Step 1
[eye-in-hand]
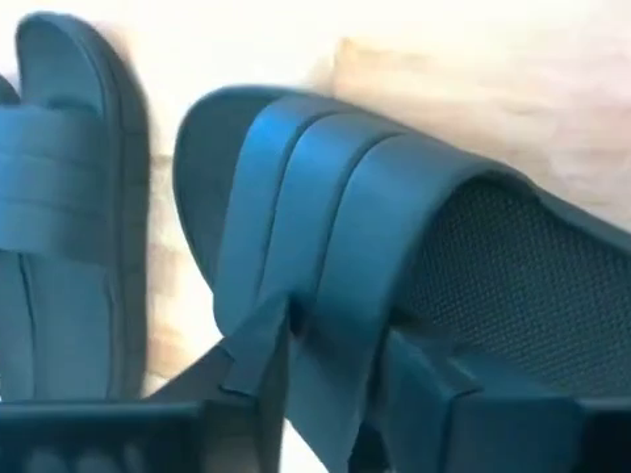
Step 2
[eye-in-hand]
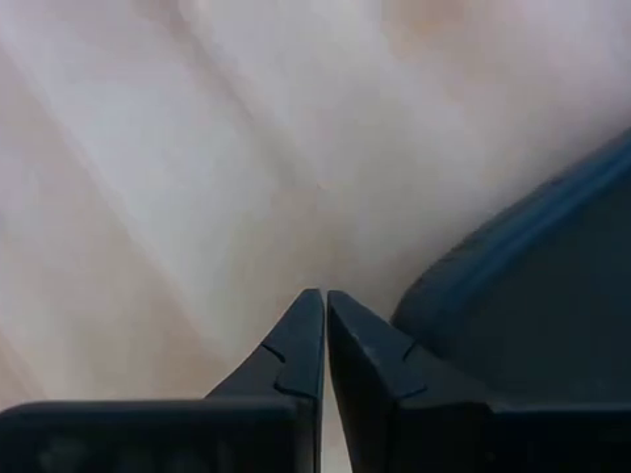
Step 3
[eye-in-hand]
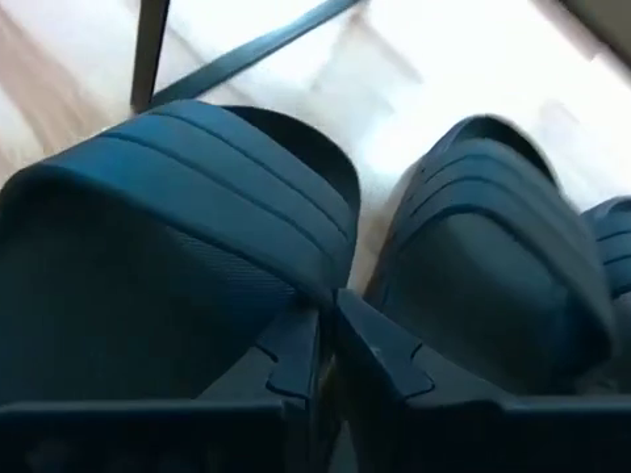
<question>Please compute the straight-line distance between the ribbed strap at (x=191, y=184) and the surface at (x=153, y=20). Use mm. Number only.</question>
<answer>81</answer>
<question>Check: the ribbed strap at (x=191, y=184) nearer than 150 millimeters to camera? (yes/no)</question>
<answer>Yes.</answer>
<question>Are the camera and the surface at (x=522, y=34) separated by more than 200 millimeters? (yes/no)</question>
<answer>Yes.</answer>
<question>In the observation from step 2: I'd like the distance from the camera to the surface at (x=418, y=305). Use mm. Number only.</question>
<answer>112</answer>
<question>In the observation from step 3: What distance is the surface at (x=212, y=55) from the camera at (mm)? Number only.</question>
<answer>233</answer>
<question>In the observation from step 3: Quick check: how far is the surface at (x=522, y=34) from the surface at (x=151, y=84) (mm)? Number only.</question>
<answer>346</answer>
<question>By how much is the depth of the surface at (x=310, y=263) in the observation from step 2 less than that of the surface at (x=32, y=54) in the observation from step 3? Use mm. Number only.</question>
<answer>77</answer>
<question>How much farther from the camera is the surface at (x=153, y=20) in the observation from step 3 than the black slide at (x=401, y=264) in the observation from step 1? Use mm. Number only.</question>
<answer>63</answer>
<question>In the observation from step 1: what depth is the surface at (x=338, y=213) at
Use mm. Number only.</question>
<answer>93</answer>
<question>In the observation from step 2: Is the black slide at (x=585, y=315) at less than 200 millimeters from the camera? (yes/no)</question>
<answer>Yes.</answer>
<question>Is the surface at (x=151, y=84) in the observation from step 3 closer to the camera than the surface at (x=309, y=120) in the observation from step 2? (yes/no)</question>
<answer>No.</answer>
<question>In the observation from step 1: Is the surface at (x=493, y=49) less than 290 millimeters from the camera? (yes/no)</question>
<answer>Yes.</answer>
